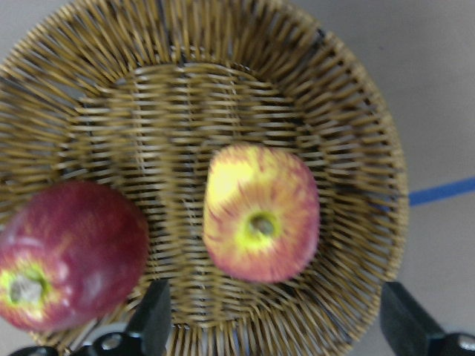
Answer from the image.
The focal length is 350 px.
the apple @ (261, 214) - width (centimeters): 6
